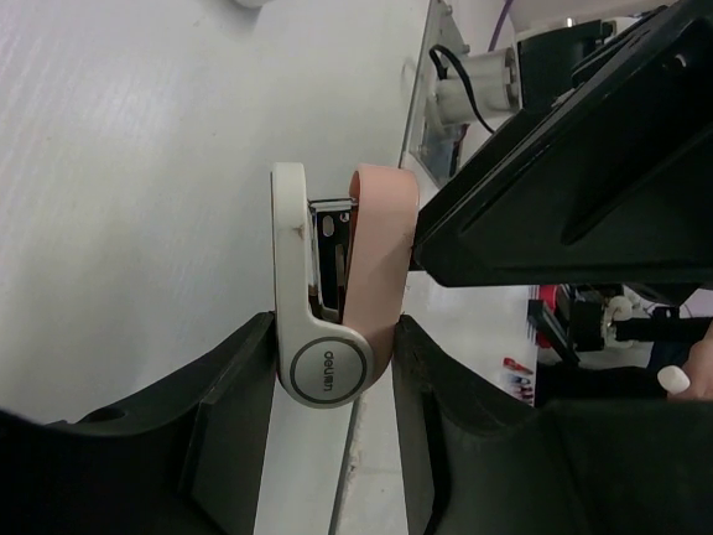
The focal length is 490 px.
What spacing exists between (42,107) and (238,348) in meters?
0.151

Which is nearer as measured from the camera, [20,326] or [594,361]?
[20,326]

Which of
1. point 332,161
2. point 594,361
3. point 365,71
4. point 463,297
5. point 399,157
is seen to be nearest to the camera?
point 332,161

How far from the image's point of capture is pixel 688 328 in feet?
3.311

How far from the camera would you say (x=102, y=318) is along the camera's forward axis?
21.1cm

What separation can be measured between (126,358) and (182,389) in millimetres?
153

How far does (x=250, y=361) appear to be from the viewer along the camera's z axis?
0.351ft

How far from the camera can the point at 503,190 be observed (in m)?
0.119

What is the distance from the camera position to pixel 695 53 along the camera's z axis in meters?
0.105

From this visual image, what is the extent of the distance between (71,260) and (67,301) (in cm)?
1.7

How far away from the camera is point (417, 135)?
483mm

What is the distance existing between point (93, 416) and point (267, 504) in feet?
0.852

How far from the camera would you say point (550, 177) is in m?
0.117

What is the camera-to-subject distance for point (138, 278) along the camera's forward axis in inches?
8.88

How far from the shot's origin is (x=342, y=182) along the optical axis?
0.372 metres

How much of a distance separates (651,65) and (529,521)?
11.0 centimetres

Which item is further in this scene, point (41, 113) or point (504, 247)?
point (41, 113)

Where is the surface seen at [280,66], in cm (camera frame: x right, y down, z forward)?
(-4.9, -13.0, 31.2)

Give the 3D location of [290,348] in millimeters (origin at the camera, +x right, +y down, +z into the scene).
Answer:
(-17, 21, 127)

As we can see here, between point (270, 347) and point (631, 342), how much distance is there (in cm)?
115.2

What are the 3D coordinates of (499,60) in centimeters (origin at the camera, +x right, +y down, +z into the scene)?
(13.8, -20.1, 46.7)

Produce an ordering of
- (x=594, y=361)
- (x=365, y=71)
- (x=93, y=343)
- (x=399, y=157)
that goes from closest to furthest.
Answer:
1. (x=93, y=343)
2. (x=365, y=71)
3. (x=399, y=157)
4. (x=594, y=361)

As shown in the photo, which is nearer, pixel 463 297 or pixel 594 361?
pixel 463 297
